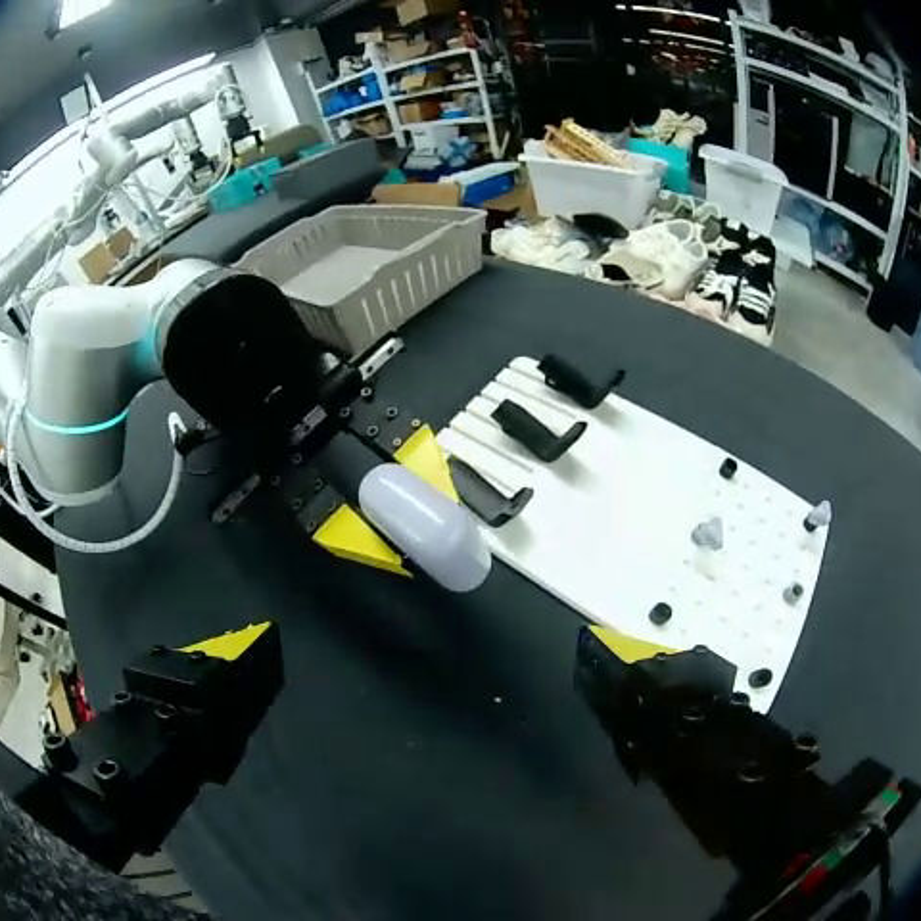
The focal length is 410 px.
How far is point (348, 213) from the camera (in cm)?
55.7
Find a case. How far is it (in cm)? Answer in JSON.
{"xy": [423, 530], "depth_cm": 12.7}
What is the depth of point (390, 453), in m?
0.166
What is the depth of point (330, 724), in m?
0.213
